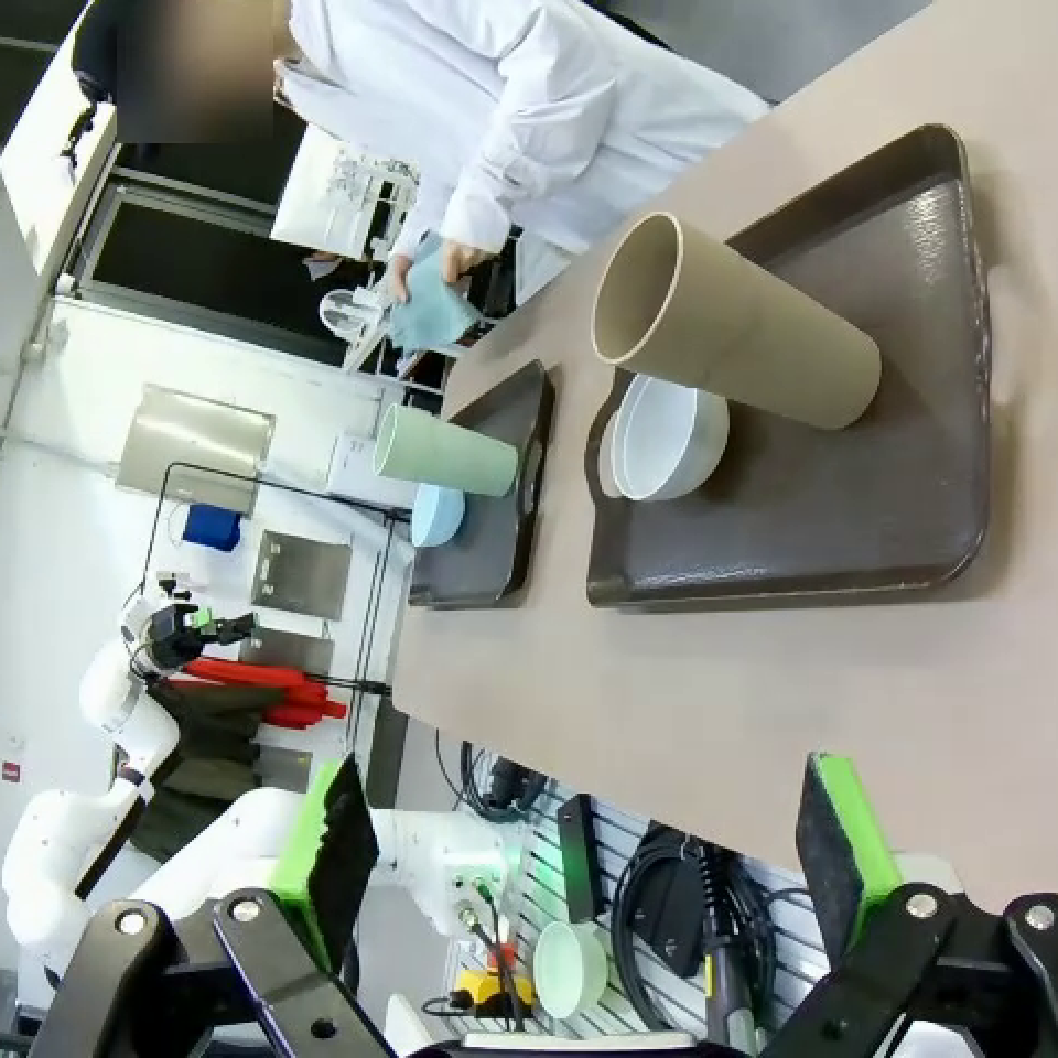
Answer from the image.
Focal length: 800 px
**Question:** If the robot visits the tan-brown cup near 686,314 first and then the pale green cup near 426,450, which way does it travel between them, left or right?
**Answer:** left

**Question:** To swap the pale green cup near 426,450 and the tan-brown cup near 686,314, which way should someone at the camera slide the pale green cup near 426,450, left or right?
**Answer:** right

